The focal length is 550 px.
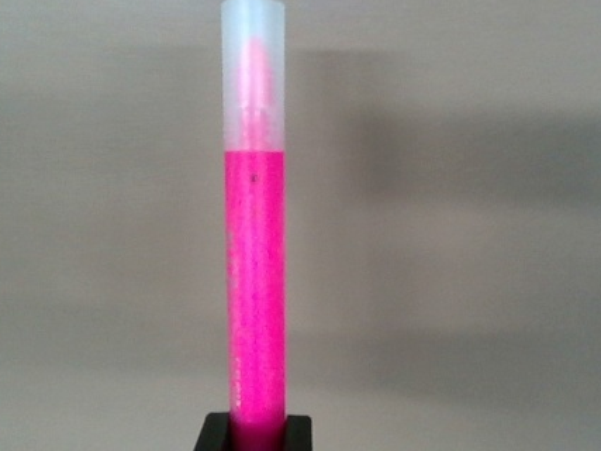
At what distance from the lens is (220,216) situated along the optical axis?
0.21 metres

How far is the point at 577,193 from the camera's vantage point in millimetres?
197

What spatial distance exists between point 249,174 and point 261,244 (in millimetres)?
17

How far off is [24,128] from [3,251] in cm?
5.5

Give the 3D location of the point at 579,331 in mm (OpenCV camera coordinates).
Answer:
(111, 42, 215)

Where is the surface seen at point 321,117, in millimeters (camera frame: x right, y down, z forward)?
(7, -38, 197)

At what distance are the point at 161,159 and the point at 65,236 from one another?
0.06m

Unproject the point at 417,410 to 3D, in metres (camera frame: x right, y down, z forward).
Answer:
(0.051, 0.081, 0.235)

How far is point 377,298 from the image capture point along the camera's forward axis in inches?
8.60

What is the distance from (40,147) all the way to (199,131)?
64mm

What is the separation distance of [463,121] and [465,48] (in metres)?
0.02

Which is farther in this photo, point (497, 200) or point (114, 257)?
point (114, 257)

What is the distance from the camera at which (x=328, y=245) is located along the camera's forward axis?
8.38 inches

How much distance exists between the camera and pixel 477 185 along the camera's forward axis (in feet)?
0.65

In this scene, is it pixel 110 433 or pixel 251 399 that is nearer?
pixel 251 399

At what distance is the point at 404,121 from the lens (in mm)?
194

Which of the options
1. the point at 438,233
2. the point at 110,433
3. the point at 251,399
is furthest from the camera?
the point at 110,433

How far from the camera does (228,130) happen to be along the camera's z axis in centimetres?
13.1

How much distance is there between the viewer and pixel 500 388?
0.745 ft

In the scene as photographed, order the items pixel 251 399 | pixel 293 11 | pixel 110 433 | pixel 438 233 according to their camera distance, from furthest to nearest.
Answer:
pixel 110 433, pixel 438 233, pixel 293 11, pixel 251 399

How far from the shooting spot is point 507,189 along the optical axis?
198mm

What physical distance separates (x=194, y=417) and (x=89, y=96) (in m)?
0.15

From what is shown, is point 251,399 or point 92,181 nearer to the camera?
point 251,399
